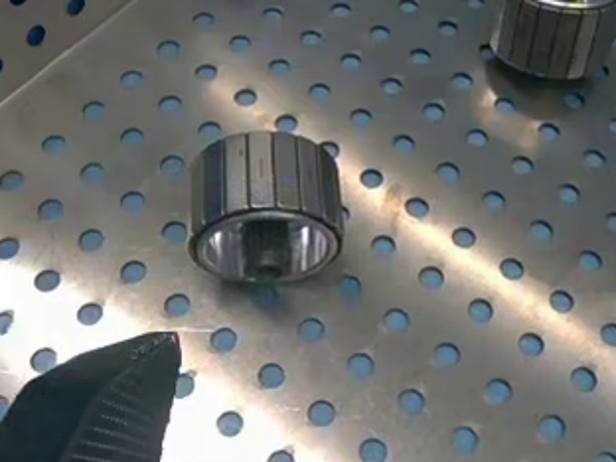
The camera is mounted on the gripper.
[request] Can you tell how far pixel (494, 358) is from the camera?
(A) 19.6cm
(B) 4.8cm
(C) 9.7cm
(D) 2.4cm
[reply] A
[request] Not the pixel distance, the real one: how far is pixel (536, 320) from pixel (340, 231)?
(A) 38.3cm
(B) 20.6cm
(C) 11.1cm
(D) 5.9cm
[reply] D
[request] Compare the depth of pixel (536, 320) and pixel (425, 52). Which is farther?
(A) pixel (425, 52)
(B) pixel (536, 320)
[reply] A
[request] In terms of distance from the camera, by what margin does pixel (310, 40) exceed pixel (340, 231)?
(A) 6.2cm
(B) 10.7cm
(C) 18.4cm
[reply] A
[request] Guess how far pixel (121, 435) is from the lens.
(A) 8.2cm
(B) 4.0cm
[reply] A
[request] How far is pixel (121, 435) to pixel (310, 40)?
(A) 6.7cm
(B) 4.0cm
(C) 18.6cm
(D) 11.2cm
[reply] C
